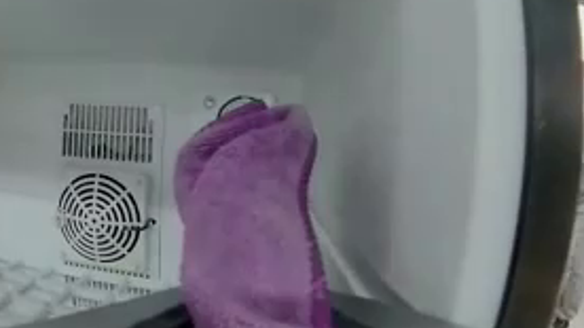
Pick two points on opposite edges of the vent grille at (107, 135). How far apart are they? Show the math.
True size: about 5.0 cm
Endpoints: (106, 162), (109, 107)
Size in pixels = sqrt((109 - 106)^2 + (162 - 107)^2) = 55 px
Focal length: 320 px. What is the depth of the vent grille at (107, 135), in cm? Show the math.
Distance = focal length * true size / size in pixels = 320 * 5.0 / 55 = 29.1 cm
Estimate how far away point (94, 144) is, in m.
0.278
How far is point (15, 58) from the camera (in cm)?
26.5
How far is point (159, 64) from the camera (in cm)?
27.4
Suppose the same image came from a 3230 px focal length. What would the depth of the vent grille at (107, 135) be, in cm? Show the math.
Distance = focal length * true size / size in pixels = 3230 * 5.0 / 55 = 293.6 cm
